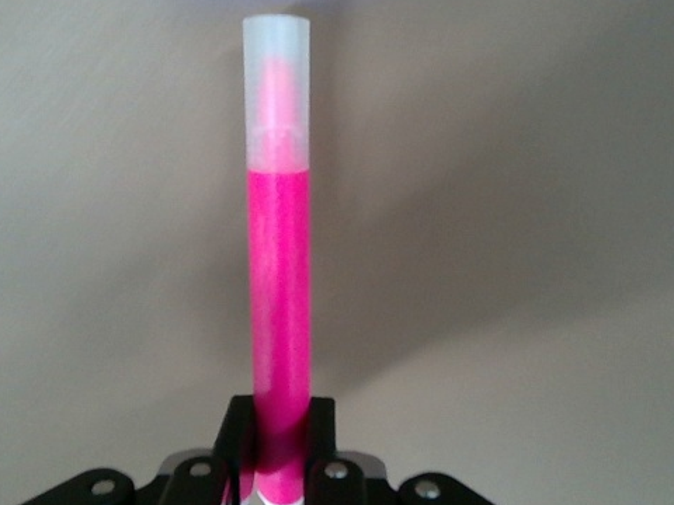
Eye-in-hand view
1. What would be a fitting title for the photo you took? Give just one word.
Marker
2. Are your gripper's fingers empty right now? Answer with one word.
No
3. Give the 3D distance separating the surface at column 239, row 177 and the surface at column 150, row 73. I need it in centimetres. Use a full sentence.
The estimated distance from the surface at column 150, row 73 to the surface at column 239, row 177 is 3.7 cm.
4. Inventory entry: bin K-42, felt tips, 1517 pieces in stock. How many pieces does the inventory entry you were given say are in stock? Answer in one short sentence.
The entry says 1517 pieces are in stock.
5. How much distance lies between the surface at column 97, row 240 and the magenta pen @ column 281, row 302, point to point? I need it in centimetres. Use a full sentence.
distance from the surface at column 97, row 240 to the magenta pen @ column 281, row 302 is roughly 7.0 cm
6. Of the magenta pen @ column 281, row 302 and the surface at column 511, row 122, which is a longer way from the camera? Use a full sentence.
As for the magenta pen @ column 281, row 302 and the surface at column 511, row 122, the farther away is the surface at column 511, row 122.
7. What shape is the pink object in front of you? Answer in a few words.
A long, thin cylinder
